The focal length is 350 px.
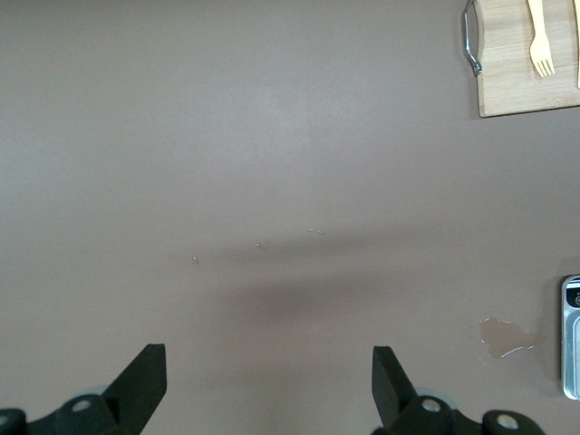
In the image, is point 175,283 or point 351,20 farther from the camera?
point 175,283

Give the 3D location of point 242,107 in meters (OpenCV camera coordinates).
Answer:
(-0.075, -0.169, 0.519)

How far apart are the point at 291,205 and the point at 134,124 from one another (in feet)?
0.871

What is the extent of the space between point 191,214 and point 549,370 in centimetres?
62.8

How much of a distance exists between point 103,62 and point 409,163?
47.7cm

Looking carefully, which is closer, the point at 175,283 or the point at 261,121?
the point at 261,121

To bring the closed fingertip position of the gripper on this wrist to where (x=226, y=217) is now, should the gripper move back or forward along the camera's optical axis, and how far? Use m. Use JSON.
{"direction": "forward", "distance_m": 0.379}

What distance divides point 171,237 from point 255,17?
35.0 centimetres

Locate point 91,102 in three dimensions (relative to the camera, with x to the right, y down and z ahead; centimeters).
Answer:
(-30.1, -17.8, 52.2)

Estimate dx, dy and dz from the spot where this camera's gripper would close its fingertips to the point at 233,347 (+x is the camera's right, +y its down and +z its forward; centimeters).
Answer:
(-8.7, 14.4, 40.9)

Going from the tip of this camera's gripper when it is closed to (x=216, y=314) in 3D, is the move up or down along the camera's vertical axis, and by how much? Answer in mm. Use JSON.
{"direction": "down", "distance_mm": 88}

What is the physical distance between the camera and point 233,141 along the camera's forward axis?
0.526 m

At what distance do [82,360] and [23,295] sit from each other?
0.142 metres

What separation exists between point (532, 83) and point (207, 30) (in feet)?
1.558

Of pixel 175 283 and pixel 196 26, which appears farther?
pixel 175 283

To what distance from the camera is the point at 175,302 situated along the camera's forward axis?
1.852 ft

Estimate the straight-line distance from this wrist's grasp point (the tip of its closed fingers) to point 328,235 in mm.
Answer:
387

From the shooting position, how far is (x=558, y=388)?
571 millimetres

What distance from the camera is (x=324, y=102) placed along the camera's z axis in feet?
1.691

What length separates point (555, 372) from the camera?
567 millimetres

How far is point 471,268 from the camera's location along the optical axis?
1.791 feet

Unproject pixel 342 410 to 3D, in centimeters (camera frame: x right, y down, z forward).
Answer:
(8.3, 31.8, 58.5)

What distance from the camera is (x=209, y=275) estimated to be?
0.557 m

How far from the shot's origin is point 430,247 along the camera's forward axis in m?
0.543

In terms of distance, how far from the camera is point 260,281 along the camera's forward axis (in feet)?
1.826
